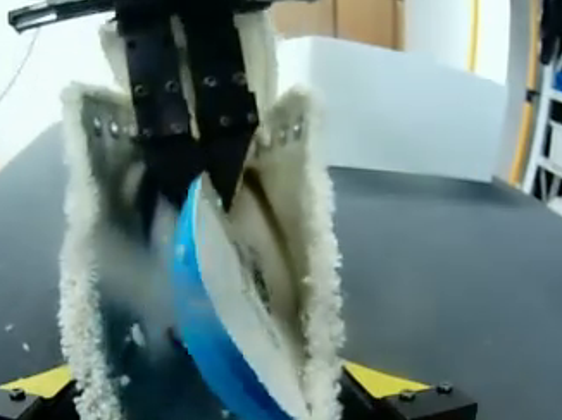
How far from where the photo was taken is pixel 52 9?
0.109 meters

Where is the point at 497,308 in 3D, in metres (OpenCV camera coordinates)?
(0.136, 0.056, 0.190)

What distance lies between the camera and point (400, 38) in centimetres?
159.3

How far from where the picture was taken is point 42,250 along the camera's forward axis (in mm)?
191

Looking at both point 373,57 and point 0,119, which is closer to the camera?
point 373,57

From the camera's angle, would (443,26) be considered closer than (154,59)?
No

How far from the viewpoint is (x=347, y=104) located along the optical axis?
385 millimetres

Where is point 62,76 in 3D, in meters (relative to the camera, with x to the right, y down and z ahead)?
(-0.911, -0.607, 1.303)

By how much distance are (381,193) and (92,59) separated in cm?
145.7

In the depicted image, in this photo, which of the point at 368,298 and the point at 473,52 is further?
the point at 473,52

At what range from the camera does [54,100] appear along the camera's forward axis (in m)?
1.331

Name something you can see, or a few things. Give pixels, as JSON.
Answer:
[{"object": "insole", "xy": [223, 296]}]

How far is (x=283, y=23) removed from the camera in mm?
1392

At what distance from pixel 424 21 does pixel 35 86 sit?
1.882 metres

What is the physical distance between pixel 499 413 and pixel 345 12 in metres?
1.665

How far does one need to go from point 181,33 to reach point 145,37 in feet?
0.051

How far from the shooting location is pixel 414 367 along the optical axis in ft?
0.472

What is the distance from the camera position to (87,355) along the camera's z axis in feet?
0.228
